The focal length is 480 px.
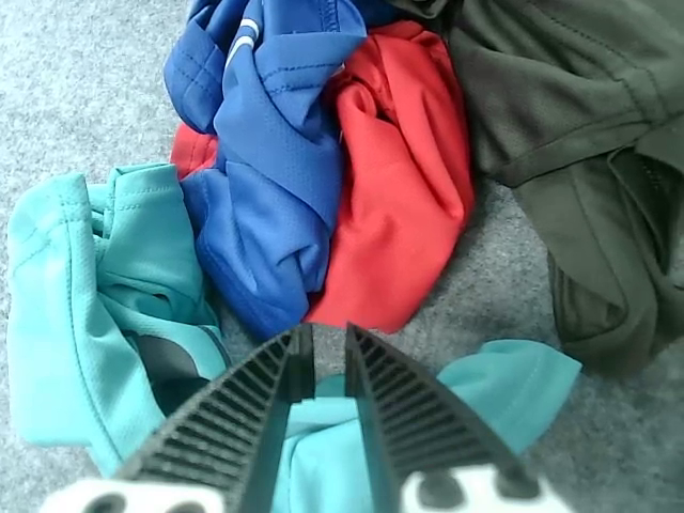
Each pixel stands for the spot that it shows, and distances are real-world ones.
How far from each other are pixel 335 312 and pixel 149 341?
73mm

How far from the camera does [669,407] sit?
19.3 cm

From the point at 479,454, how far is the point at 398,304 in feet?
0.393

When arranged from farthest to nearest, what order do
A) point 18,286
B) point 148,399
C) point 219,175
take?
point 219,175
point 18,286
point 148,399

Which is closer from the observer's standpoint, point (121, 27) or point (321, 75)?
point (321, 75)

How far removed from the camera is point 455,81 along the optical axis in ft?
0.726

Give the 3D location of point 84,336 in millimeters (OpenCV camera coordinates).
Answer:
(-84, 26, 159)

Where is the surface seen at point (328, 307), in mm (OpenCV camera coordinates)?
(-5, 21, 199)

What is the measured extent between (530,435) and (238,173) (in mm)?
144

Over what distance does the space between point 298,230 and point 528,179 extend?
9.8 centimetres

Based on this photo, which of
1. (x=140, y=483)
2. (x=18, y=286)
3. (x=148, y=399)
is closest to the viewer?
(x=140, y=483)

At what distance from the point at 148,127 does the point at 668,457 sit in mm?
306

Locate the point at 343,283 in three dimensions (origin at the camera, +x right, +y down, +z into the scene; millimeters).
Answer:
(1, 11, 193)

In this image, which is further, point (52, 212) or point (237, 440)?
point (52, 212)

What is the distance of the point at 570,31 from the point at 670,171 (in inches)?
2.44

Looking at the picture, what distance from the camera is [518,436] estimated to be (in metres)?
0.174

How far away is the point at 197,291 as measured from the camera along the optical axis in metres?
0.225

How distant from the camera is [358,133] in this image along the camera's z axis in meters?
0.178

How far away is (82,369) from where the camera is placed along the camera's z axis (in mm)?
158

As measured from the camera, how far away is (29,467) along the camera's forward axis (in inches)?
9.51

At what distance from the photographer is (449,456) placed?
0.083 m

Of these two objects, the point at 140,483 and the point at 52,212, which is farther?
the point at 52,212

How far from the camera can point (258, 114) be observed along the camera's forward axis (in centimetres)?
16.7
